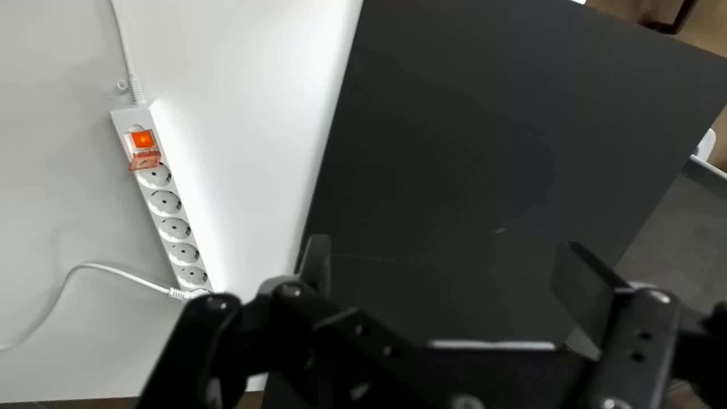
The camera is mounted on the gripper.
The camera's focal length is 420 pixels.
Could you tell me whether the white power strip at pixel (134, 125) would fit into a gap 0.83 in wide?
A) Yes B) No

B)

